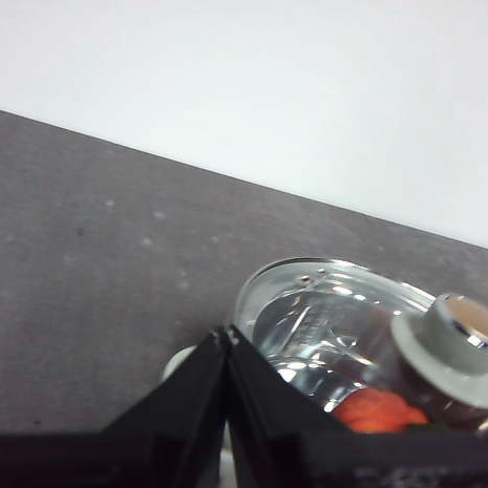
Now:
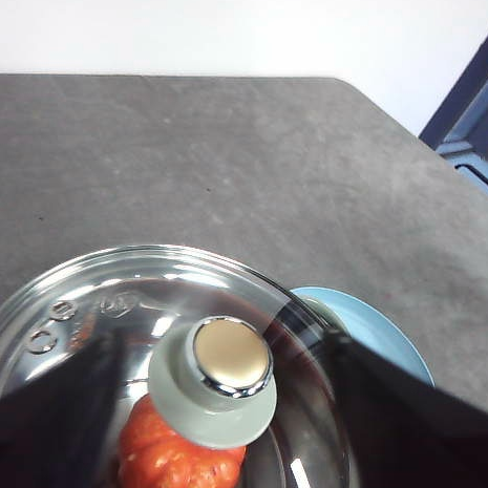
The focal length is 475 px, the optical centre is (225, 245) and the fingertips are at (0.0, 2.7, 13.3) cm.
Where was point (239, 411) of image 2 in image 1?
[473, 379]
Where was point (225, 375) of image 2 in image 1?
[474, 328]
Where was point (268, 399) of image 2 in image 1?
out of view
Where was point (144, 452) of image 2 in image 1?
[354, 422]
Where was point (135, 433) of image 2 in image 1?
[350, 408]
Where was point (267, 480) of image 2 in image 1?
out of view
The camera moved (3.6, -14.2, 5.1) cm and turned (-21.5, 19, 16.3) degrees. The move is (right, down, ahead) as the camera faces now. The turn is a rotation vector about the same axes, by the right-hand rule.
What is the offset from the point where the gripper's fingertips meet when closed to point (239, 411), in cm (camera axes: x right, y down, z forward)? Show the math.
Same point in image 1: (473, 379)
Lens distortion: small
Without the rotation = (473, 379) rotated by (21.5, -19, -16.3) degrees = (295, 148)
Shift in y = 148 - 411 = -263 px
Pixels from centre = 148 - 245 = -97 px
Depth = (focal length · move down - pixels from centre · move ahead) / shift = (475 · (-14.2) - (-97) · 5.1) / (-263) = (-6745 - (-494.7)) / (-263) = -6250.3 / (-263) = 23.8 cm
Right of the camera = (x - centre x) · depth / focal length = (239 - 225) · 23.8 / 475 = 0.7 cm
Down from the camera = (y - centre y) · depth / focal length = (411 - 245) · 23.8 / 475 = 8.3 cm
Offset = (right, down, depth) - fingertips = (0.7, 8.3, 23.8) - (0.0, 2.7, 13.3) = (0.7, 5.6, 10.5) cm
Would closing now pinch that exact spot? no
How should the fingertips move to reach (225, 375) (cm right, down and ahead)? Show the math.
Same point in image 1: (474, 328)
Lens distortion: small
Without the rotation = (474, 328) rotated by (21.5, -19, -16.3) degrees = (289, 102)
Shift in y = 102 - 375 = -273 px
Pixels from centre = 102 - 245 = -143 px
Depth = (focal length · move down - pixels from centre · move ahead) / shift = (475 · (-14.2) - (-143) · 5.1) / (-273) = (-6745 - (-729.3)) / (-273) = -6015.7 / (-273) = 22.0 cm
Right of the camera = (x - centre x) · depth / focal length = (225 - 225) · 22.0 / 475 = 0.0 cm
Down from the camera = (y - centre y) · depth / focal length = (375 - 245) · 22.0 / 475 = 6.0 cm
Offset = (right, down, depth) - fingertips = (0.0, 6.0, 22.0) - (0.0, 2.7, 13.3) = (0.0, 3.3, 8.7) cm
Would closing now pinch that exact spot? no
